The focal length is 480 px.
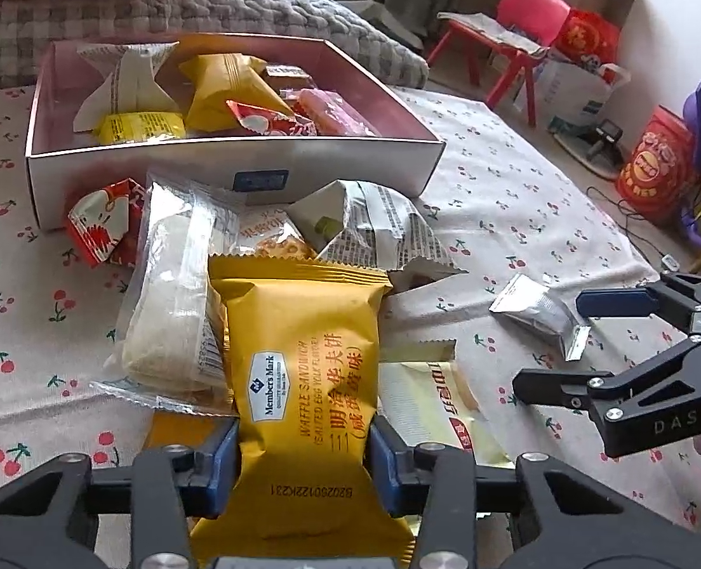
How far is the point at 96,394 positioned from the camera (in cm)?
16.6

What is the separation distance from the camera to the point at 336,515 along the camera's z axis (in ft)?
0.433

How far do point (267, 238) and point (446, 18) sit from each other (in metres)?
1.569

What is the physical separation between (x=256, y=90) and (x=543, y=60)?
155.1cm

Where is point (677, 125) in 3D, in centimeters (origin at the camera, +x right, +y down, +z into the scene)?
(107.9, -53.1, 120.8)

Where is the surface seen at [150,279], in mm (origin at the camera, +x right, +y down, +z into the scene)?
(-75, -3, 168)

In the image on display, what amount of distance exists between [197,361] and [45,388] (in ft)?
0.236

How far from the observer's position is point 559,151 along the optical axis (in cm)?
152.7

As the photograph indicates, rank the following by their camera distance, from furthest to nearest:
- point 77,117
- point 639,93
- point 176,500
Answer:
point 639,93 → point 77,117 → point 176,500

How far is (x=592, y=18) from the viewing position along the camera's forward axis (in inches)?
52.97

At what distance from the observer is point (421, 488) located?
9.6 cm

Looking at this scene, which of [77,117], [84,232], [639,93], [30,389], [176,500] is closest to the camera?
[176,500]

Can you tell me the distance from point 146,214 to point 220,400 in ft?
0.295

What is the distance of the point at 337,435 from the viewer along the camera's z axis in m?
0.138

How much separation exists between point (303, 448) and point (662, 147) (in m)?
1.626

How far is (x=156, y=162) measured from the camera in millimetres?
218

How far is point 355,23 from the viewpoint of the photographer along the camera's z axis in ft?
1.535

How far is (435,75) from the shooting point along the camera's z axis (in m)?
1.682

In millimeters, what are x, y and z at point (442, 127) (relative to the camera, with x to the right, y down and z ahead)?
(93, -155, 446)

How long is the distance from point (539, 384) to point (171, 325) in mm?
171

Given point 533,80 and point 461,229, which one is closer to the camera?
point 461,229

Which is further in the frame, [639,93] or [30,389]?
[639,93]

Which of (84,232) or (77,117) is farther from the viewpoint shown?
(77,117)
